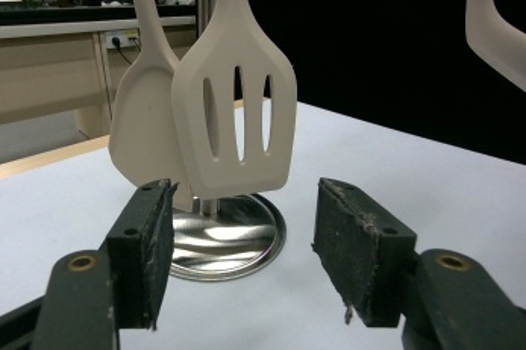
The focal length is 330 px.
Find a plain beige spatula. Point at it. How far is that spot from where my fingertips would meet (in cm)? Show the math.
Where the fingertips would meet: pixel (248, 199), depth ≈ 11.2 cm
Plain beige spatula: pixel (232, 47), depth ≈ 17.8 cm
Forward = object depth - fingertip depth = 17.8 - 11.2 = 6.6 cm
Right of the fingertips ≈ -0.2 cm
Down from the fingertips ≈ -7.8 cm
Straight-line distance = √(forward² + right² + down²) = √(6.6² + (-0.2)² + (-7.8)²) = 10.2 cm
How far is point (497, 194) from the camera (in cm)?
37.7
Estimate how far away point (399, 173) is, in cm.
41.9
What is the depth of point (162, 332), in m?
0.221
